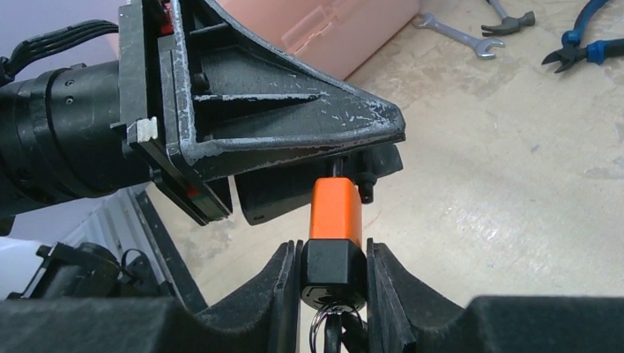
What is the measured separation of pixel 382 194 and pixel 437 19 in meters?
0.321

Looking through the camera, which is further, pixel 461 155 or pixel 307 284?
pixel 461 155

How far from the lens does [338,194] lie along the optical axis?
0.137 meters

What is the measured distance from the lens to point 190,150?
136 millimetres

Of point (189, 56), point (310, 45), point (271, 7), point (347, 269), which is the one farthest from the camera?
point (310, 45)

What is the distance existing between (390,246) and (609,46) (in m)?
0.323

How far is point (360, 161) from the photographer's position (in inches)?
6.51

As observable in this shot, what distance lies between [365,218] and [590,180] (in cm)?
22.4

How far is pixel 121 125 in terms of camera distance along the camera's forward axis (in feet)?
0.441

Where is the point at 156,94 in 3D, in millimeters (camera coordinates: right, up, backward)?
(-58, 31, -148)

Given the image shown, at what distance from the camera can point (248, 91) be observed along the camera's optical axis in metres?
0.163

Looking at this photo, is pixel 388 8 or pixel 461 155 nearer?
pixel 461 155

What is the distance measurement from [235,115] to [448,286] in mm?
275

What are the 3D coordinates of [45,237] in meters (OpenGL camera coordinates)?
(-0.451, -0.103, -0.680)

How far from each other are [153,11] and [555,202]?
1.165 ft

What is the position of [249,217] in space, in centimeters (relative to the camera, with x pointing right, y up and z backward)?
(-2.9, -1.9, -18.3)

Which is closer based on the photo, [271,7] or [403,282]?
[403,282]

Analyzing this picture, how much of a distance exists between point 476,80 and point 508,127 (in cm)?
9.1

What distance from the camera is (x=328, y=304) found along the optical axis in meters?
0.131

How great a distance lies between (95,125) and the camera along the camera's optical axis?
0.157 m

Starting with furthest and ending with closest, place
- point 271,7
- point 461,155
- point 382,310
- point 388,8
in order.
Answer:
1. point 388,8
2. point 271,7
3. point 461,155
4. point 382,310

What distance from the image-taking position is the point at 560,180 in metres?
0.349

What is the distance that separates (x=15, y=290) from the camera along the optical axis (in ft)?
1.189
